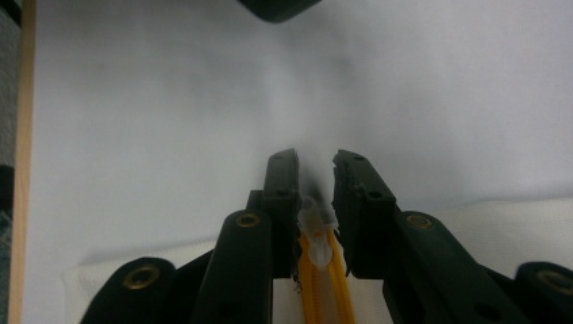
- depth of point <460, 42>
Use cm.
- 13.8 cm
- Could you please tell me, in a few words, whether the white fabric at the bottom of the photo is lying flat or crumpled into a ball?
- Lying flat
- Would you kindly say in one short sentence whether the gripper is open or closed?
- The gripper is open, with a gap between its two fingers.
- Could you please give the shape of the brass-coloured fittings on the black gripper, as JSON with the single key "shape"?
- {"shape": "round"}
